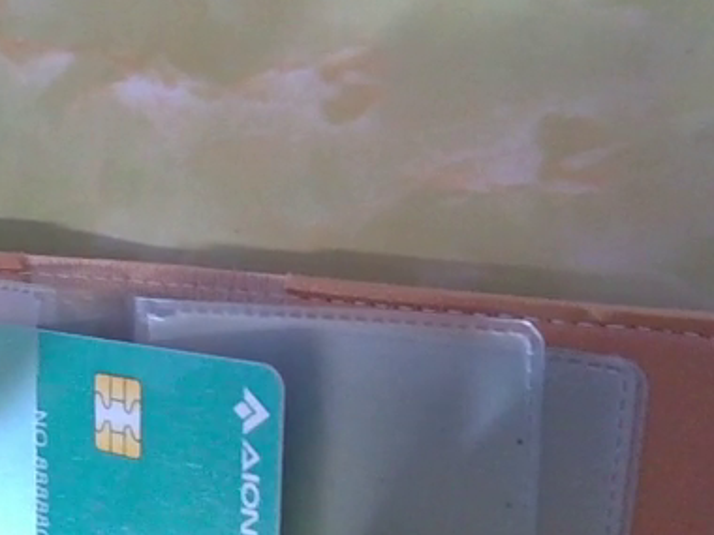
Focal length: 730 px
### Which lies at a shorter distance from the camera: the open card holder or the green card? Format: JSON
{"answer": "open card holder"}

### How far away does the gold chip sit from the point where this was shot in m? Format: JSON
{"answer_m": 0.108}

### If you measured the gold chip with a tape, what would you get along its longest side in m? Format: JSON
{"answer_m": 0.012}

